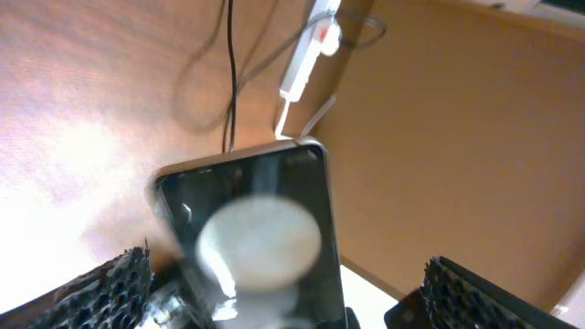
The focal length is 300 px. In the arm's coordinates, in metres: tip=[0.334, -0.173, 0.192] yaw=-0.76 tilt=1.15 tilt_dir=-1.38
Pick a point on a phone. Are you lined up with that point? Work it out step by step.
Phone: pixel (234, 268)
Where the gripper would land if lowered vertically: left of the image
Gap right in the image ≈ -0.005 m (measured in the arm's xy plane; from this camera angle, the point appears right of the landing spot)
Gap up in the image ≈ -0.040 m
Image right, in the arm's axes = (cos(yaw), sin(yaw)) = (cos(-0.76), sin(-0.76)) = (0.725, -0.689)
Image up, in the arm's axes = (-sin(yaw), cos(yaw)) = (0.689, 0.725)
Move = gap right * image right + gap up * image up = -0.005 * (0.725, -0.689) + (-0.040) * (0.689, 0.725) = (-0.031, -0.026) m
New position = tip + move = (0.334, -0.173) + (-0.031, -0.026) = (0.303, -0.199) m
Distance to move = sqrt((-0.031)^2 + (-0.026)^2) = 0.040 m
Lined up (within 0.02 m)? 0.040 >= 0.02, so no
